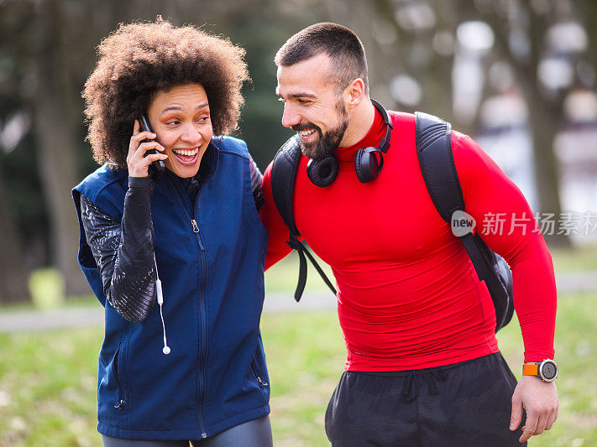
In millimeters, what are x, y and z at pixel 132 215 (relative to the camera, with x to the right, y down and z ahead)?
(-675, -31, 3034)

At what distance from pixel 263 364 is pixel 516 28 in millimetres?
17195

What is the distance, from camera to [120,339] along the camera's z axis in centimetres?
326

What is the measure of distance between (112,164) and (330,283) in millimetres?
1270

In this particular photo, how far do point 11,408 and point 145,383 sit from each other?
4977 millimetres

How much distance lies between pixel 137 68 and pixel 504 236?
180 cm

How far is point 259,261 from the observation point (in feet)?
11.3

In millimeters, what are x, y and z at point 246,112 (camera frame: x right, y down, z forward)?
(-2134, -4544, 30602)

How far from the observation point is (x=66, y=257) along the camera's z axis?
15.6 meters

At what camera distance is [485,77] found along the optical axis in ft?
72.1

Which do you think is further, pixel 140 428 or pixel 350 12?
pixel 350 12

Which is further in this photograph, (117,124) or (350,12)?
(350,12)

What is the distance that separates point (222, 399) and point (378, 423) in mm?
743

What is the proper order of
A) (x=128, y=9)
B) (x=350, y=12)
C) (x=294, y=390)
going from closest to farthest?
1. (x=294, y=390)
2. (x=128, y=9)
3. (x=350, y=12)

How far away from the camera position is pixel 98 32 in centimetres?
1594

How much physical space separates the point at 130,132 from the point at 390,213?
1243 mm

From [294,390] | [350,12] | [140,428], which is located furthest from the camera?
[350,12]

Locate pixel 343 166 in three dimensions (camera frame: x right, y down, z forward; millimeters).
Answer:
(211, -271, 3542)

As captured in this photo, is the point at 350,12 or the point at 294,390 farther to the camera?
the point at 350,12

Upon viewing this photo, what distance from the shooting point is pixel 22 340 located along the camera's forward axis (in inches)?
373

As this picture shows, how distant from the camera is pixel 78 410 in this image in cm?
757

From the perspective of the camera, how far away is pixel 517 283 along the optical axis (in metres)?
3.32

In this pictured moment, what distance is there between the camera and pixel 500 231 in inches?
130
